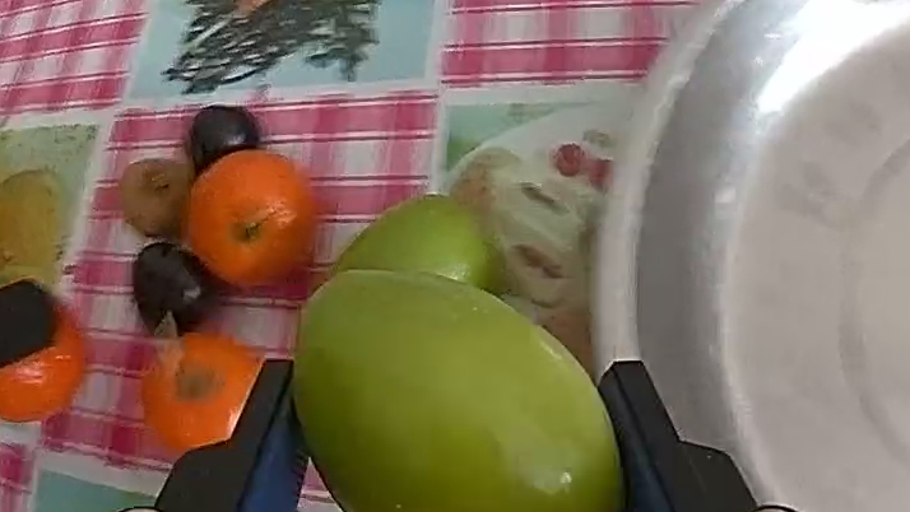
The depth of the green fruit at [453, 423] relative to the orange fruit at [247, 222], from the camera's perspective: closer.
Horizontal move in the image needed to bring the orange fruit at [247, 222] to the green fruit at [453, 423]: right.
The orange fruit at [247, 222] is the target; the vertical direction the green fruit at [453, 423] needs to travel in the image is up.
